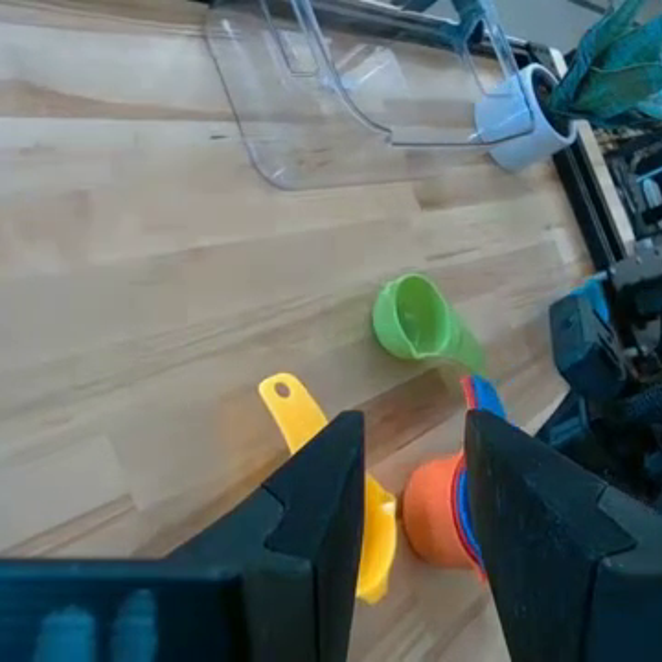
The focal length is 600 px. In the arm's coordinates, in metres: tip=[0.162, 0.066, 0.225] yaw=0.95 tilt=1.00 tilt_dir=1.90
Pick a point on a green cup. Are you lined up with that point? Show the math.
Green cup: at (420, 328)
Where the gripper would land if it went straight down: (40, 531)
Gap right in the image ≈ 0.247 m
Gap up in the image ≈ 0.172 m
Image right, in the arm's axes = (cos(yaw), sin(yaw)) = (cos(0.95), sin(0.95)) = (0.582, 0.813)
Image up, in the arm's axes = (-sin(yaw), cos(yaw)) = (-0.813, 0.582)
Move = gap right * image right + gap up * image up = 0.247 * (0.582, 0.813) + 0.172 * (-0.813, 0.582) = (0.004, 0.301) m
New position = tip + move = (0.162, 0.066) + (0.004, 0.301) = (0.166, 0.367) m
Length of the move = sqrt(0.004^2 + 0.301^2) = 0.301 m
Lined up (within 0.02 m)? 0.301 >= 0.02, so no
